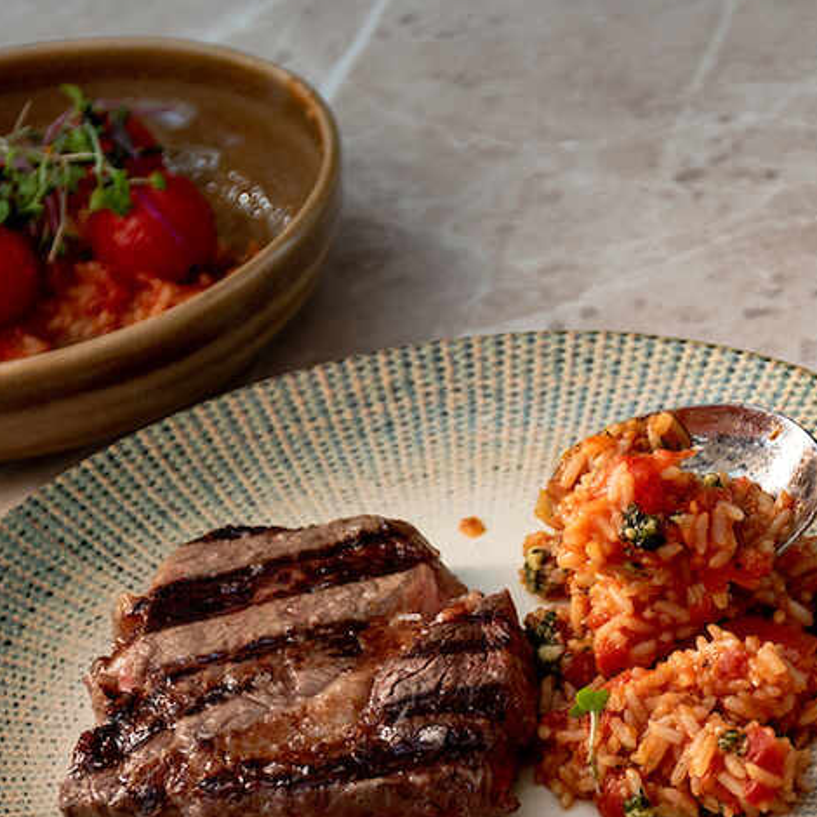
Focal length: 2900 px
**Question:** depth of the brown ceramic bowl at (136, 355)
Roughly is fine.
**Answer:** about 84 cm

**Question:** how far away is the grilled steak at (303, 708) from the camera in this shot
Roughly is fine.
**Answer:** about 72 cm

